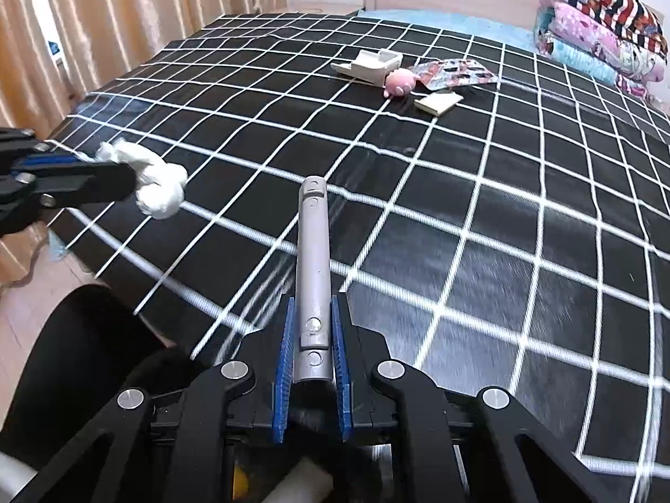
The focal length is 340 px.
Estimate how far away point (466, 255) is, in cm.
17.3
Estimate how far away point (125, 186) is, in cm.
12.4
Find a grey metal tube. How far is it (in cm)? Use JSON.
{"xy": [314, 364], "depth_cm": 10.3}
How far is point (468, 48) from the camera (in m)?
0.377
